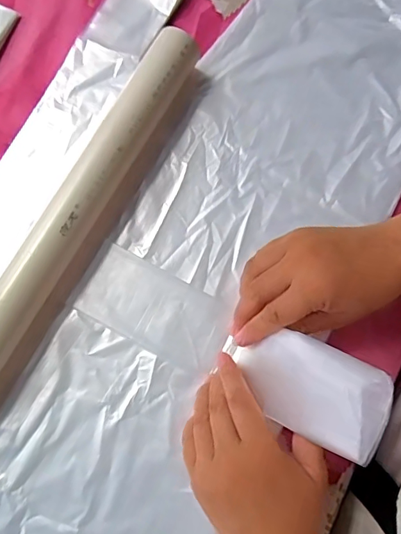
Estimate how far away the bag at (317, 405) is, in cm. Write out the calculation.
Endpoints: (224, 347), (386, 425)
Physical size ≈ 11.8 cm
Apparent size = √((386 − 224)² + (425 − 347)²) = 180 px
Focal length ≈ 450 px
Distance = focal length × physical size / apparent size = 450 × 11.8 / 180 = 29.5 cm
